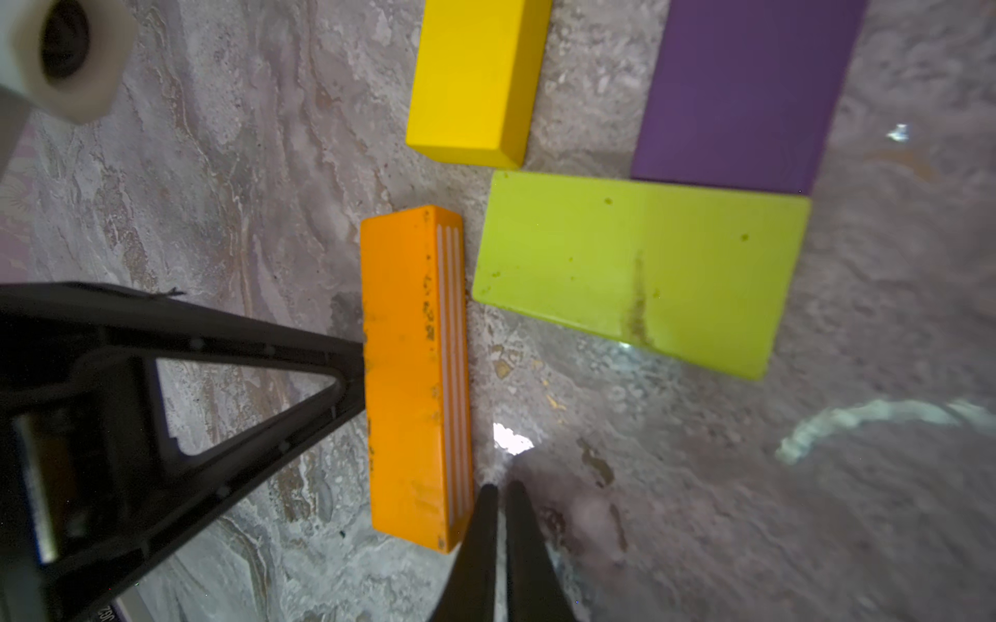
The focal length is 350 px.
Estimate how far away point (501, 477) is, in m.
0.10
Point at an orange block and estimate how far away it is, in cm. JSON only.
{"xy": [412, 377], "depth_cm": 9.6}
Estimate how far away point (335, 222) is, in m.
0.13
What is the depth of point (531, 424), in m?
0.10
